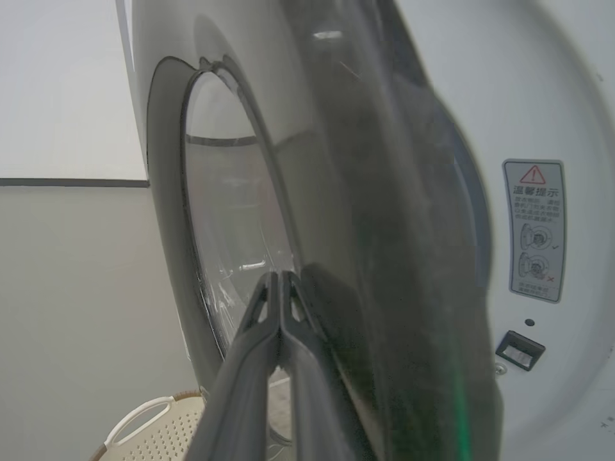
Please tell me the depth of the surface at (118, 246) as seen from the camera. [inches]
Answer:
39.2 in.
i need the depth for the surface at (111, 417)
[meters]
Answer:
0.545 m.
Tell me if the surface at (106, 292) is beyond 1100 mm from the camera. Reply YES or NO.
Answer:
NO.
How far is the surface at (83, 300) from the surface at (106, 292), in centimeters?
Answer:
5.8 cm.
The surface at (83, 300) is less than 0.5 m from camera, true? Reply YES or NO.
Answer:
NO.
